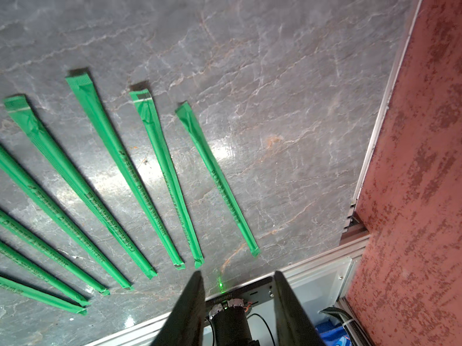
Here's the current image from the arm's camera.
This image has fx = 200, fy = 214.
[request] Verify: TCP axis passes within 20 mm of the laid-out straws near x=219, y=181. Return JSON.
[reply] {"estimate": false}
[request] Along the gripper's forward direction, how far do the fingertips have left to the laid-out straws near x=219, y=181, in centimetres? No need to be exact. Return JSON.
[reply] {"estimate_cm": 13}
